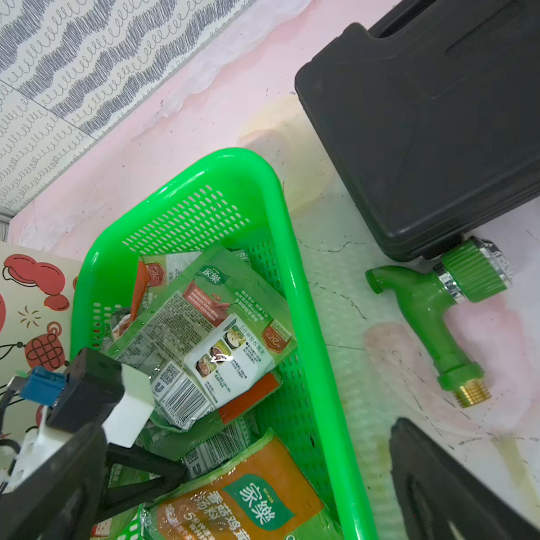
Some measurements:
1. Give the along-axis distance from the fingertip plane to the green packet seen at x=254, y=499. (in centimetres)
6 centimetres
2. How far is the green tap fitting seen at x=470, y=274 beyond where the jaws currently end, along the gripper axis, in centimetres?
11 centimetres
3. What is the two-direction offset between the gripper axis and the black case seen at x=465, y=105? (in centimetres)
14 centimetres to the right; 9 centimetres up
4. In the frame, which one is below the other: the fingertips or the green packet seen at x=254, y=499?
the green packet seen at x=254, y=499
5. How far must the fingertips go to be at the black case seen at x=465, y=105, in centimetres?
23 centimetres
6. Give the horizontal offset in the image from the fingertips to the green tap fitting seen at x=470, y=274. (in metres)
0.15 metres to the right
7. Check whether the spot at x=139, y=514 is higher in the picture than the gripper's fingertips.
no
